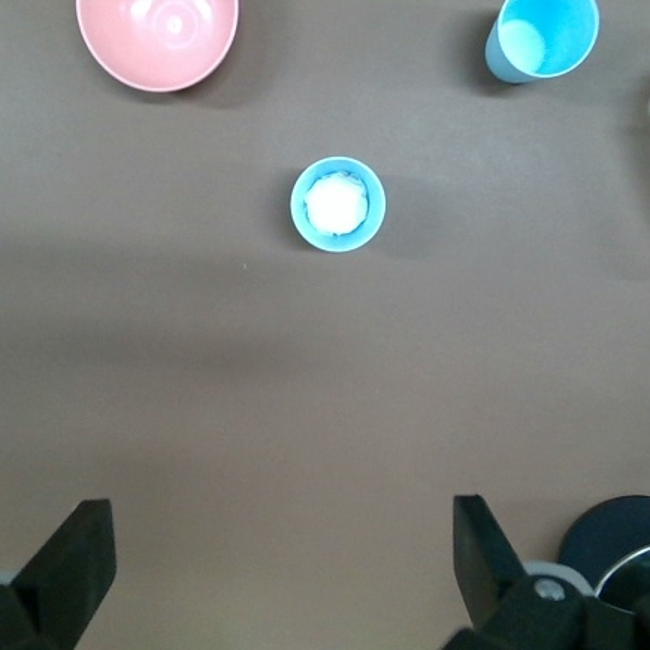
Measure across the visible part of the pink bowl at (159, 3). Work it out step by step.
Physical span ~ 13.2 cm
Edges: (76, 12), (238, 12)
Apparent span = 238 - 76 = 162 px
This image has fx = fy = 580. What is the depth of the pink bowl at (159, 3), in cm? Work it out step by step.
Distance from the camera = focal length * physical span / apparent span = 580 * 13.2 / 162 = 47.3 cm
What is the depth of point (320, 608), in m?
0.623
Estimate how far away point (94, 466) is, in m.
0.602
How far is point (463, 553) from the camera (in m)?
0.137
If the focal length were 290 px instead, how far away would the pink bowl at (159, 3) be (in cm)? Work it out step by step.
Distance from the camera = focal length * physical span / apparent span = 290 * 13.2 / 162 = 23.6 cm
